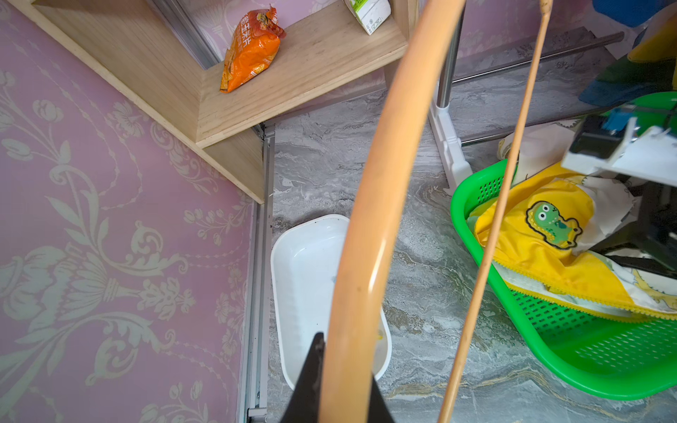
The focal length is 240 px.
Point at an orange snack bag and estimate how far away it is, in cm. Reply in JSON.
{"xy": [250, 55], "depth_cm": 38.6}
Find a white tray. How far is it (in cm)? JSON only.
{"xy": [309, 247], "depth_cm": 47.8}
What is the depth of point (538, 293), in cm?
32.6
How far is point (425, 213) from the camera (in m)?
0.454
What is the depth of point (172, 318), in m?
0.353
